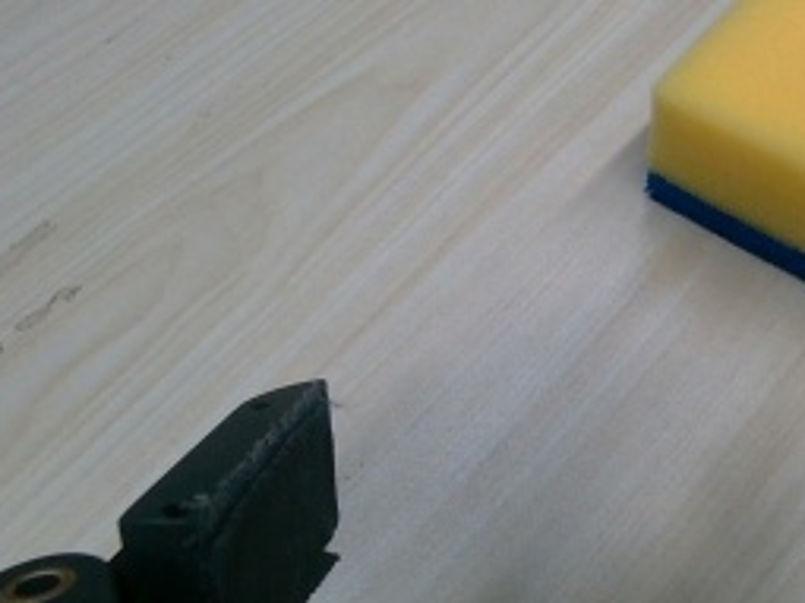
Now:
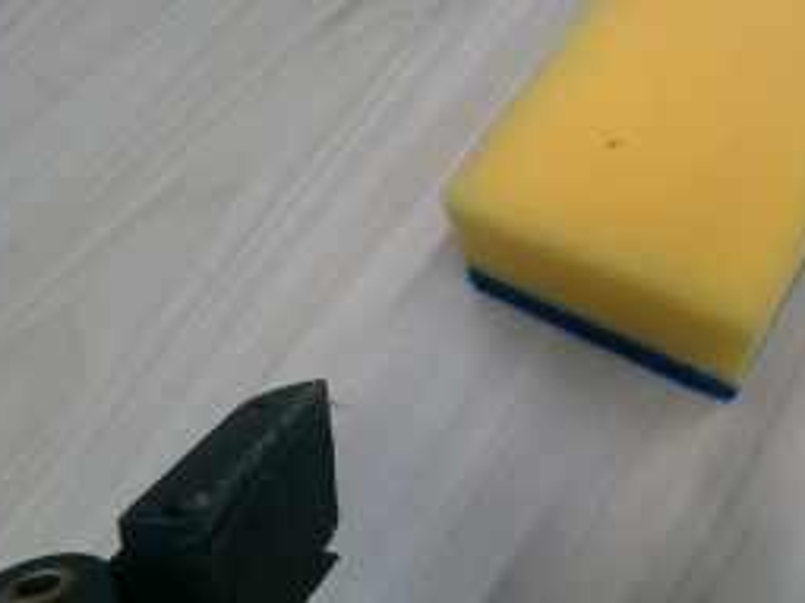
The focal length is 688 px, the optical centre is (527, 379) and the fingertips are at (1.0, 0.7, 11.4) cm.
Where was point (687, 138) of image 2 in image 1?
out of view
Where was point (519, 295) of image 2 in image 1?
[699, 203]
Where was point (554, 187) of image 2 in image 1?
[765, 92]
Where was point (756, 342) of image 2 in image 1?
out of view
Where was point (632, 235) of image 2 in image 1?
out of view
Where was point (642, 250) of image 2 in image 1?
out of view
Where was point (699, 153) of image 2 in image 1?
out of view
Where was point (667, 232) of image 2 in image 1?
out of view
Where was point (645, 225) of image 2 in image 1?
out of view
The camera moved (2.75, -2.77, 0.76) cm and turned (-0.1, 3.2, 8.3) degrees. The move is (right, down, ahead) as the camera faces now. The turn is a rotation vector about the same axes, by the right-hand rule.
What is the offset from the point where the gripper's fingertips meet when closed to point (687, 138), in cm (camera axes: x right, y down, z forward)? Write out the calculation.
In image 1: out of view, so can't triangulate
Estimated depth ≈ 13.9 cm
Right of the camera = (x - centre x) × depth / focal length = (687 - 527) × 13.9 / 688 = 3.2 cm
Down from the camera = (y - centre y) × depth / focal length = (138 - 379) × 13.9 / 688 = -4.9 cm
Offset = (right, down, depth) - fingertips = (3.2, -4.9, 13.9) - (1.0, 0.7, 11.4) = (2.2, -5.6, 2.5) cm
Would the fingertips close on that exact spot? no
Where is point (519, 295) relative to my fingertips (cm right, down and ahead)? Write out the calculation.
In image 1: (699, 203)
Lens distortion: small
Without the rotation = (699, 203) rotated by (0.1, -3.2, -8.3) degrees = (632, 184)
Shift in x = 632 - 519 = 113 px
Pixels from centre = 632 - 527 = 105 px
Depth = (focal length × move right - pixels from centre × move ahead) / shift = (688 × 2.75 - 105 × 0.76) / 113 = (1892 - 79.8) / 113 = 1812.2 / 113 = 16.0 cm
Right of the camera = (x - centre x) × depth / focal length = (519 - 527) × 16.0 / 688 = -0.2 cm
Down from the camera = (y - centre y) × depth / focal length = (295 - 379) × 16.0 / 688 = -2.0 cm
Offset = (right, down, depth) - fingertips = (-0.2, -2.0, 16.0) - (1.0, 0.7, 11.4) = (-1.2, -2.7, 4.6) cm
Would the fingertips close on that exact spot? no
